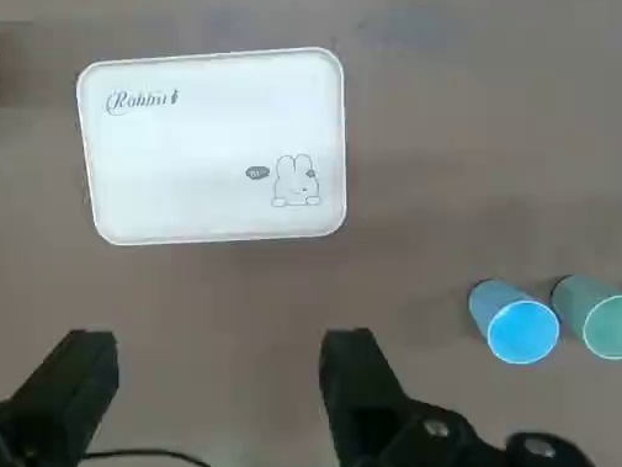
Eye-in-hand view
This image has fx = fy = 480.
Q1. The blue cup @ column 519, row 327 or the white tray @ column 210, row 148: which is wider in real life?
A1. The white tray

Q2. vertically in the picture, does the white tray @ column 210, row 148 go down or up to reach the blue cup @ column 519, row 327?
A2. Down

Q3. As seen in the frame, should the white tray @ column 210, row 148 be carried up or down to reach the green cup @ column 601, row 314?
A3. Down

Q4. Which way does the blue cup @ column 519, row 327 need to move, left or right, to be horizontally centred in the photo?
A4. Left

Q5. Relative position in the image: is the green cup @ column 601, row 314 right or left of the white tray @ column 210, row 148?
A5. Right

